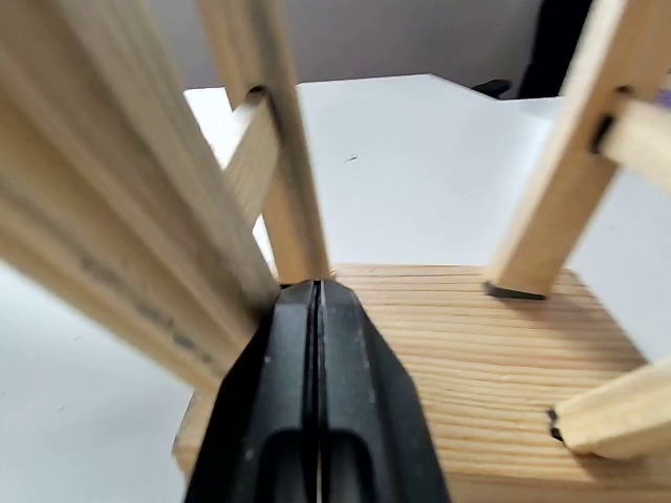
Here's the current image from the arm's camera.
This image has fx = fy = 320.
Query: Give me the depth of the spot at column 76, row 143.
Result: Approximately 0.051 m
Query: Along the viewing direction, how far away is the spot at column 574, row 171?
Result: Approximately 0.130 m
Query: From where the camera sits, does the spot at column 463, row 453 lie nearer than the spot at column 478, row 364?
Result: Yes
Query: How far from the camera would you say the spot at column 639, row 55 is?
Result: Approximately 0.107 m
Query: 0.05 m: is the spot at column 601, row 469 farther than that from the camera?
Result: Yes
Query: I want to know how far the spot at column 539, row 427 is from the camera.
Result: Approximately 0.125 m
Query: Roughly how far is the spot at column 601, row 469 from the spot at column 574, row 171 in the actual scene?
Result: Approximately 0.114 m
